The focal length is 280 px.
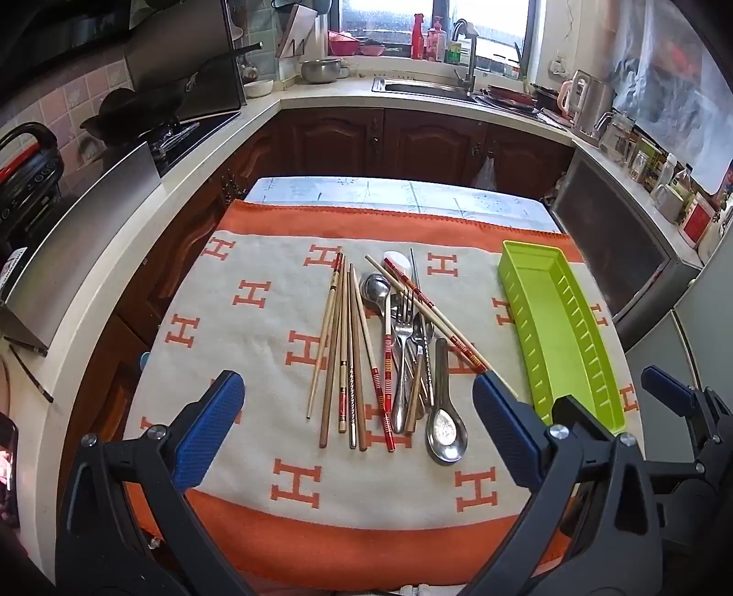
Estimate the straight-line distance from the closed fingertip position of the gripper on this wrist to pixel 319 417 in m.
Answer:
0.156

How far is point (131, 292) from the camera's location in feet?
0.998

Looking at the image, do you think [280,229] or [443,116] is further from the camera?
[443,116]

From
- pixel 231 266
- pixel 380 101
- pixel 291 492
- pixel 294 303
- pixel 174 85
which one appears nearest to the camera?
pixel 291 492

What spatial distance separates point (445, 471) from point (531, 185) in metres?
1.067

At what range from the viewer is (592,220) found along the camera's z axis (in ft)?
2.233

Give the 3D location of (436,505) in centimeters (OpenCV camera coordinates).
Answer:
(6.9, 19.6, 19.4)

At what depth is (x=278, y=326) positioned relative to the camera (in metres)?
0.317

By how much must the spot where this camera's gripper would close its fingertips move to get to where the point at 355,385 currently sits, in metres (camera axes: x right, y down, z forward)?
(-0.004, 0.062, 0.144)

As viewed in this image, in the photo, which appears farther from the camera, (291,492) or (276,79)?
(276,79)

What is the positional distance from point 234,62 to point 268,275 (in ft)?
2.245

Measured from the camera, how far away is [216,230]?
0.419 metres

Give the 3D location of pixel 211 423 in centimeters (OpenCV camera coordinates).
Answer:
(-5.1, 4.6, 8.0)

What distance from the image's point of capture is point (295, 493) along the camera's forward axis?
0.201 metres

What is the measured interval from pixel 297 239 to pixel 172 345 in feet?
0.776

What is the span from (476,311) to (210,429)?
0.325 m

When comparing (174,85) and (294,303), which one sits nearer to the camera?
(294,303)

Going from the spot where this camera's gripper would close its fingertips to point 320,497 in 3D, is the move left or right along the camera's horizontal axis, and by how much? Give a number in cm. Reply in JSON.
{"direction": "left", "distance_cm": 3.5}

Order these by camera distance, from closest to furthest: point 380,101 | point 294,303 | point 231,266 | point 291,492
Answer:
point 291,492, point 294,303, point 231,266, point 380,101

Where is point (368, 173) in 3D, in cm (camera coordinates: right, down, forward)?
(2.8, -40.6, 93.3)

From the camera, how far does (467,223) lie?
0.455 meters

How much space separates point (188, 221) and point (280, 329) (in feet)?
0.972

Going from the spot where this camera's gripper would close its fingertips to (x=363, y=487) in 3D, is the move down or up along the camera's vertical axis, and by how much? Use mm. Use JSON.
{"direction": "down", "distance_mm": 143}

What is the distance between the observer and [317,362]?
289mm

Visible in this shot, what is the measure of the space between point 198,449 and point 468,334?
305mm

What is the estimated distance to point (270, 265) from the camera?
37.9cm

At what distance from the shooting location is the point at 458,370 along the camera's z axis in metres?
0.286
